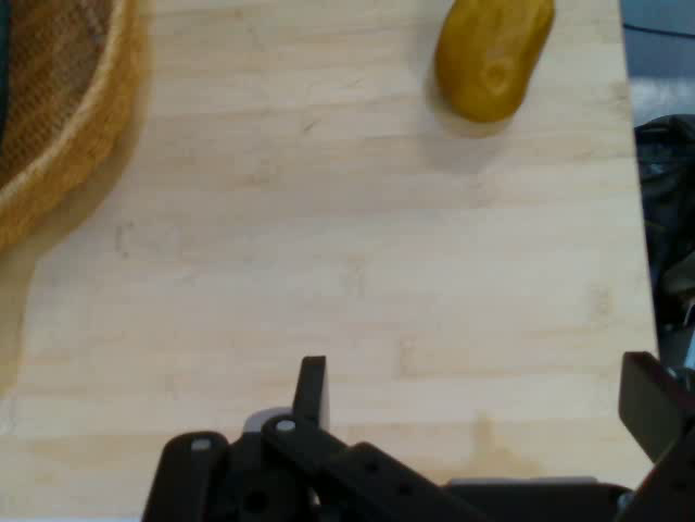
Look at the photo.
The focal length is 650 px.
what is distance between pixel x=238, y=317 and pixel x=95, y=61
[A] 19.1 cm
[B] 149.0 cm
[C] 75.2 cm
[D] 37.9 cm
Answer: A
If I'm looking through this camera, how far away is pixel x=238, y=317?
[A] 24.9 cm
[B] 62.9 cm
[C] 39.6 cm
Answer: C
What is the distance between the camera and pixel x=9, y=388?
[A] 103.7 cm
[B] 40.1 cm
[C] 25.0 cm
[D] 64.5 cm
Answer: B
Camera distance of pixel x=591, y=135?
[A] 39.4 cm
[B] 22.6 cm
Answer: A
